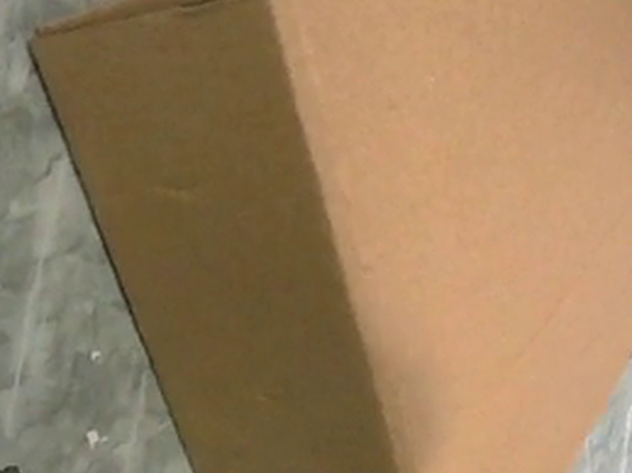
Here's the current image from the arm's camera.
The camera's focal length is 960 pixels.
Query: Which one is less deep in the scene, the spot at pixel (213, 437) or the spot at pixel (557, 45)? Use a full sentence.
Result: Depth-wise, of the spot at pixel (213, 437) and the spot at pixel (557, 45), the nearer is the spot at pixel (213, 437).
Query: please estimate depth for the spot at pixel (230, 469)
Report lengths in mm. Use a full sentence.
Result: Looking through the camera, the spot at pixel (230, 469) is about 185 mm away.
Query: the depth at the spot at pixel (59, 208) in mm? Use a full sentence.
Result: The z-distance from the camera to the spot at pixel (59, 208) is 169 mm.
Query: distance camera the spot at pixel (196, 220)
Report lengths in mm. Use a full sentence.
Result: The depth at the spot at pixel (196, 220) is 160 mm.
Query: How far is the spot at pixel (569, 320) away from the spot at pixel (59, 208) in mm? Use a full sentence.
Result: The segment joining the spot at pixel (569, 320) and the spot at pixel (59, 208) has a length of 123 mm.
